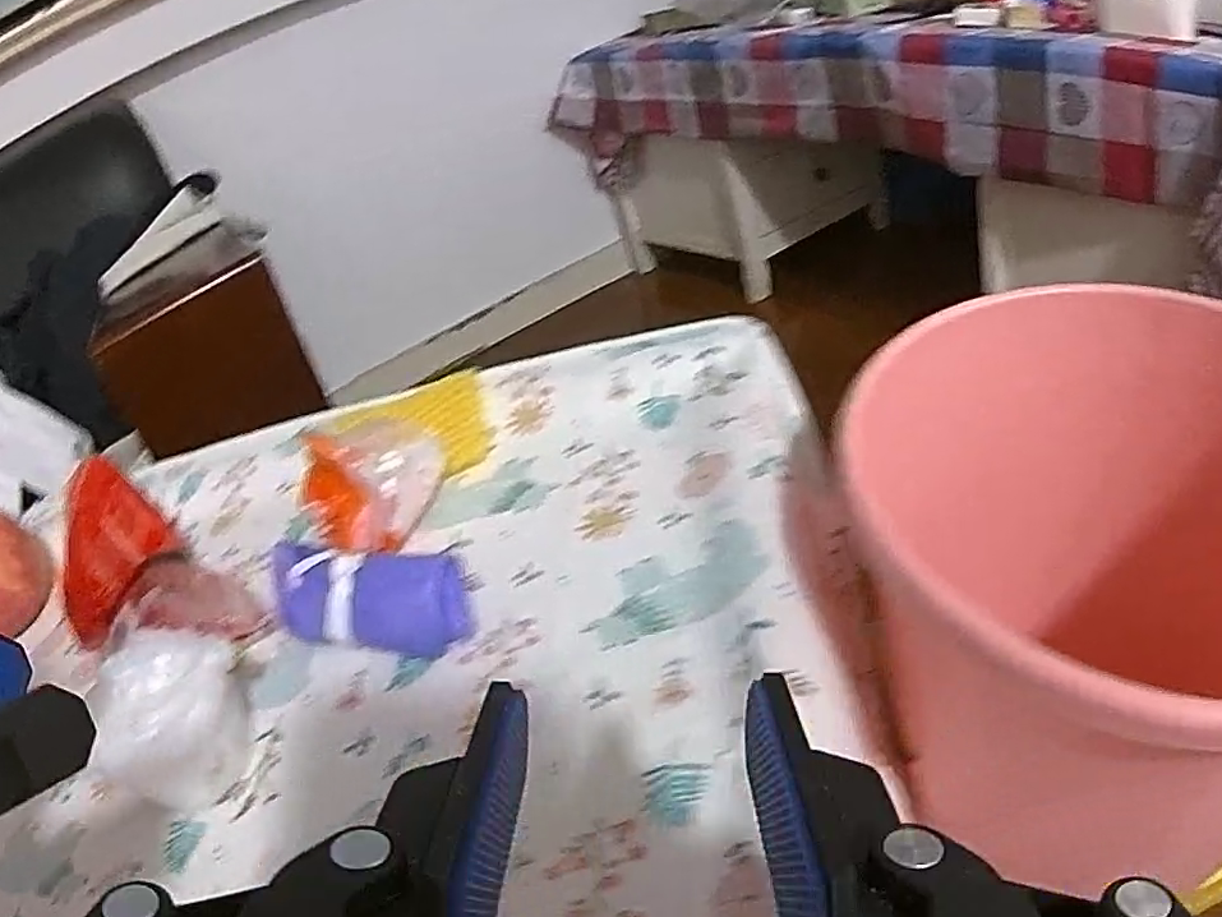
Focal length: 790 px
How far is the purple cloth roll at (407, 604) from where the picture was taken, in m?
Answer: The camera is 0.262 m from the purple cloth roll at (407, 604).
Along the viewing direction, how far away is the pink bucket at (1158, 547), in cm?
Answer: Estimated at 32.0 cm.
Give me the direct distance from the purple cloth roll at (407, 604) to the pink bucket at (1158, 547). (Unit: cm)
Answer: It comes to 33.7 cm.
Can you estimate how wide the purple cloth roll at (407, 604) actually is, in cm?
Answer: I'd put it at 3.4 cm.
